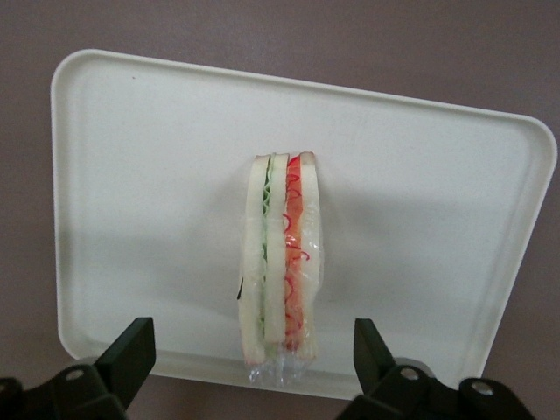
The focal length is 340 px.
You point straight at the cream tray at (141,193) after moving 4 inches left and 2 inches up.
Relative to the end effector, the sandwich at (282,267) falls on the right.
The forward offset of the cream tray at (141,193) from the gripper's fingertips along the gripper's pointing direction is 5 inches.
